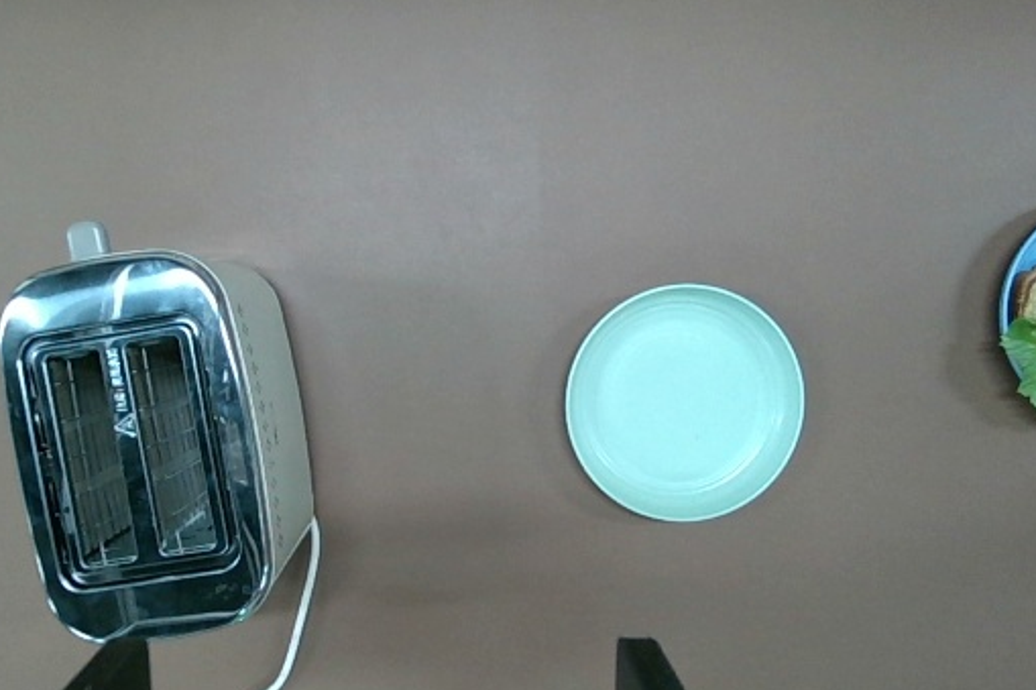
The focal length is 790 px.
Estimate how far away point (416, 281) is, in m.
0.67
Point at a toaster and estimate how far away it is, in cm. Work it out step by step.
Pixel: (151, 383)
Edges: (126, 252), (194, 628)
Apparent size = √((194 − 126)² + (628 − 252)²) = 382 px
Actual size ≈ 24.3 cm
Depth = focal length × actual size ÷ apparent size = 790 × 24.3 ÷ 382 = 50.3 cm
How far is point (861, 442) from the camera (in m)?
0.68
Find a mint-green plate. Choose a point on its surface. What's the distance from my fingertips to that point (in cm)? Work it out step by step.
Where the fingertips would meet: at (386, 651), depth ≈ 16.4 cm
Mint-green plate: at (684, 393), depth ≈ 67.1 cm
Ahead = object depth − fingertip depth = 67.1 − 16.4 = 50.7 cm
Right of the fingertips ≈ 22.2 cm
Down from the fingertips ≈ -2.7 cm
Distance = √(ahead² + right² + down²) = √(50.7² + 22.2² + (-2.7)²) = 55.4 cm
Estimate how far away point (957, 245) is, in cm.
66.5
